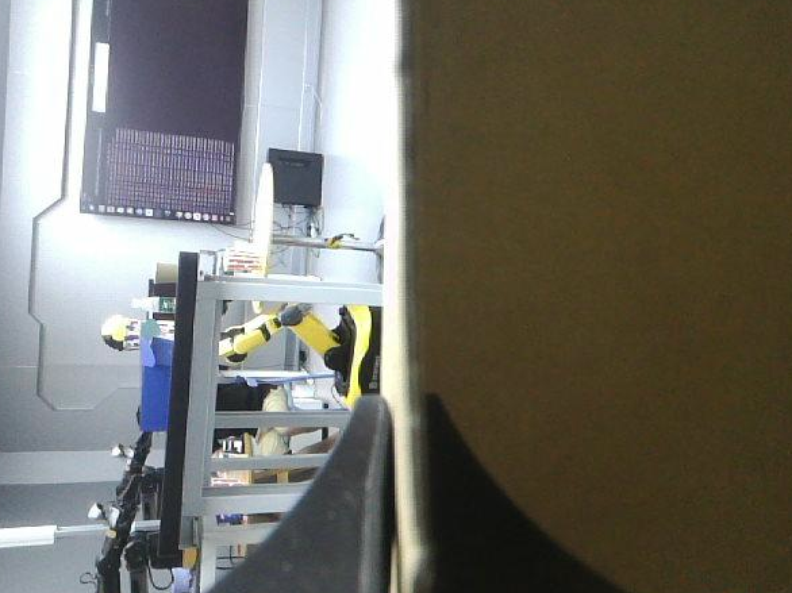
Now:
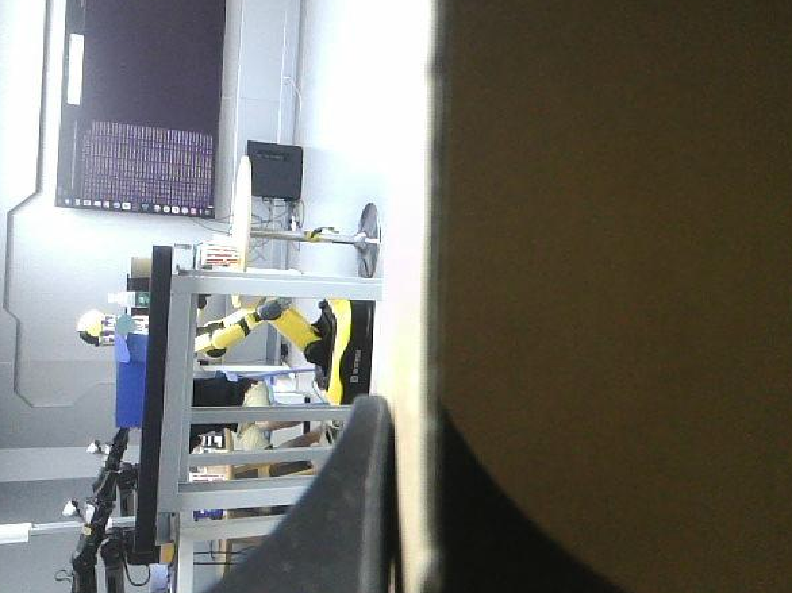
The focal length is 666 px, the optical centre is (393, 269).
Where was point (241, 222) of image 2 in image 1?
[262, 228]
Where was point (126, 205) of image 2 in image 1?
[149, 212]
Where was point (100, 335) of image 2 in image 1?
[125, 340]
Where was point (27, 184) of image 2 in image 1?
[53, 190]
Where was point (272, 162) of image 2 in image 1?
[292, 170]
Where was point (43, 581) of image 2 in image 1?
[69, 584]
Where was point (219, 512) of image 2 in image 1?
[239, 517]
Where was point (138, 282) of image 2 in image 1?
[162, 288]
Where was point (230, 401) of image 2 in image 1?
[250, 406]
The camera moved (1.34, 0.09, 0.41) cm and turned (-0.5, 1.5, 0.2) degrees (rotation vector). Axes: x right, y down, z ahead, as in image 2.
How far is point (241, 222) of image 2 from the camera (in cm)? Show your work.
In image 1: (262, 228)
Lens distortion: small
Without the rotation = (262, 228) rotated by (0.5, -1.5, -0.2) degrees = (244, 222)
Disparity in x = 244 − 241 = 3 px, too small to triangulate
Depth ≈ 375.6 cm
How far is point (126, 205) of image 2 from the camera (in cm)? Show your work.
In image 1: (149, 212)
Lens distortion: small
Without the rotation = (149, 212) rotated by (0.5, -1.5, -0.2) degrees = (129, 206)
Disparity in x = 129 − 126 = 3 px, too small to triangulate
Depth ≈ 613.3 cm
